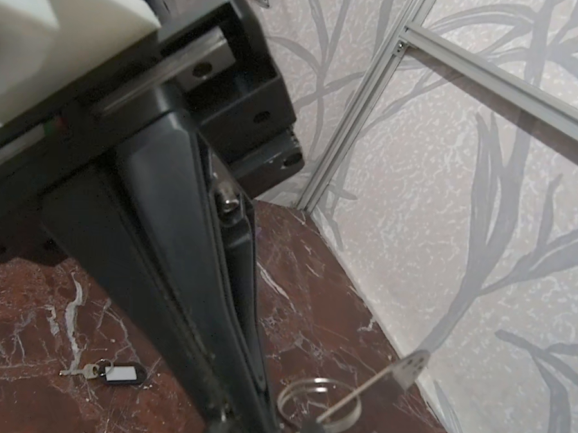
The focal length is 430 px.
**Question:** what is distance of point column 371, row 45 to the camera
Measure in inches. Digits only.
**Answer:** 33.0

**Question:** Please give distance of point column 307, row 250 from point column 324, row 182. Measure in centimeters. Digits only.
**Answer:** 20.1

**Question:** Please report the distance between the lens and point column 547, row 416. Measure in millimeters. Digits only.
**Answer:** 562

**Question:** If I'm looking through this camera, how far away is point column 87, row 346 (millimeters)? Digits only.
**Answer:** 427

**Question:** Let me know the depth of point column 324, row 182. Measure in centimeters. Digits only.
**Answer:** 95.3

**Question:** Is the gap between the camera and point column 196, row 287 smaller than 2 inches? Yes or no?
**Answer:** No.

